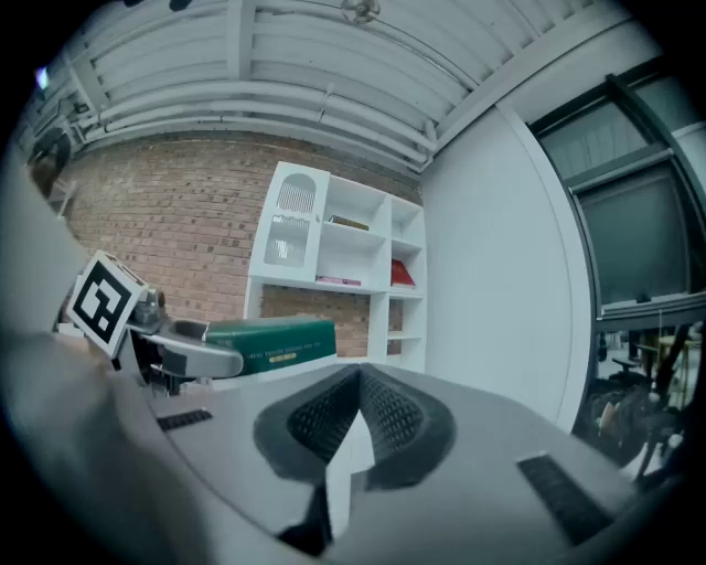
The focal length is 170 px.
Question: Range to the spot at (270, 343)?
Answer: 0.165 m.

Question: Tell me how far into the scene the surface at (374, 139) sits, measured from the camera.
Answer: 1.146 m.

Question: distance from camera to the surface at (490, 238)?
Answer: 0.929 m.

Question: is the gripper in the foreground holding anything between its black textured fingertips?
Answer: No object is clearly visible between the fingertips.

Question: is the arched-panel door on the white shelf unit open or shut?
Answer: The door looks shut.

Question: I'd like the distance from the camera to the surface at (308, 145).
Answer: 1.220 m.

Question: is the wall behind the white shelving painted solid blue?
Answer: No, it's brick.

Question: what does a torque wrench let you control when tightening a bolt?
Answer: The tightening torque applied.

